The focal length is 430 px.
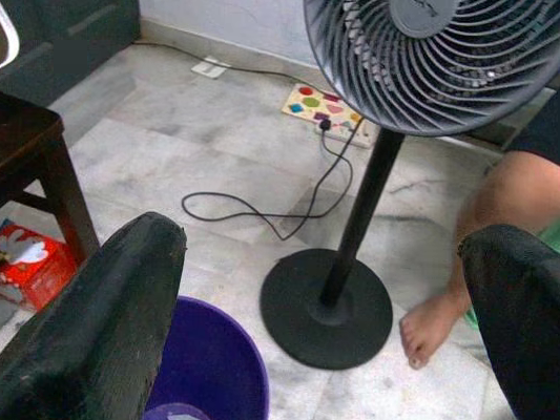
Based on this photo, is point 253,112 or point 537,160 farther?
point 253,112

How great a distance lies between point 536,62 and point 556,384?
1.228 feet

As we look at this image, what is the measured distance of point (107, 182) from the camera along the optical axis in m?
1.111

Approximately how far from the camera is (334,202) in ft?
3.795

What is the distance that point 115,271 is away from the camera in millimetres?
71

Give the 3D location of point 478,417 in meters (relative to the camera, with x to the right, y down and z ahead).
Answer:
(0.385, 0.403, 0.815)

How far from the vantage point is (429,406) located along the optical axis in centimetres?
82.0

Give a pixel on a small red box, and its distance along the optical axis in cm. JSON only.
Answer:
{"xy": [17, 261], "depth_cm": 80.4}

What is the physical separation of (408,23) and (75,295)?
41.1cm

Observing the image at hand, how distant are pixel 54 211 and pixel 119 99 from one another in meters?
0.717

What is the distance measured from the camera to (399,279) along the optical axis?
3.325 feet

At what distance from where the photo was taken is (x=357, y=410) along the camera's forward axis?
804mm

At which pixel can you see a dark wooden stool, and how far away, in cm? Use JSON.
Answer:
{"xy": [15, 172], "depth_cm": 57.7}

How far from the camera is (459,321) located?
95.3cm

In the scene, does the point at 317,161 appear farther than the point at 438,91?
Yes

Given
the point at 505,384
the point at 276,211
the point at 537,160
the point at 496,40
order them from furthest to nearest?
1. the point at 276,211
2. the point at 537,160
3. the point at 496,40
4. the point at 505,384

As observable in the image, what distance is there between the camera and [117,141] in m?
1.216

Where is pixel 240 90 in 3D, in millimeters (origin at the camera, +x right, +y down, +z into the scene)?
(-131, -393, 1441)

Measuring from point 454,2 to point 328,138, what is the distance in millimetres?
953
